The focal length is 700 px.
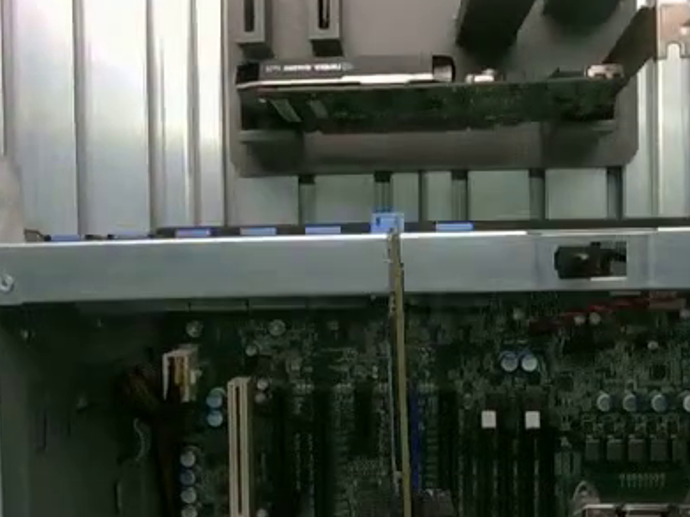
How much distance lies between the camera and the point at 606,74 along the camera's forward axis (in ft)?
0.902

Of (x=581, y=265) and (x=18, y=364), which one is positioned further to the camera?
(x=18, y=364)

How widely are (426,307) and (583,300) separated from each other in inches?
3.00

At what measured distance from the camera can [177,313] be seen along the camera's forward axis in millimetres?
354

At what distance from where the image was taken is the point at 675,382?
0.334 metres

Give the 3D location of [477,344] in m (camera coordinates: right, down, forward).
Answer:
(0.066, 0.043, 0.342)

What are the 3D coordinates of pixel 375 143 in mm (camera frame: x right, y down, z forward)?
(16, -58, 360)

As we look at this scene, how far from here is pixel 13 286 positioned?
0.662 ft

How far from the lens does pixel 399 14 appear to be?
14.05 inches

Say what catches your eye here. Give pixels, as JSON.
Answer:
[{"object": "ram", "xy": [399, 399]}]

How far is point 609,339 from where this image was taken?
336 millimetres

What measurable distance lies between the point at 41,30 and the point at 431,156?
21.6cm

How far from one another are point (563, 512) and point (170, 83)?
0.972ft

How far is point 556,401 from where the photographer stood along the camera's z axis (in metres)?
0.336

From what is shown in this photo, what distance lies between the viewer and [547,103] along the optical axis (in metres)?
0.298

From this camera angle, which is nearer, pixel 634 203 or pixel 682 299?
pixel 682 299

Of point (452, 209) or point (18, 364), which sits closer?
point (18, 364)
